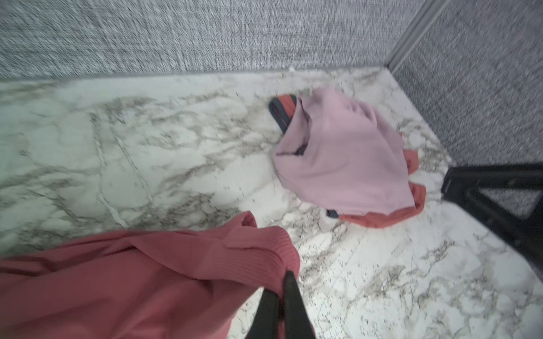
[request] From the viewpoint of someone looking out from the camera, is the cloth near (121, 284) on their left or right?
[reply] Left.
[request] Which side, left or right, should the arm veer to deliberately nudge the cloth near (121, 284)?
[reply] Left.
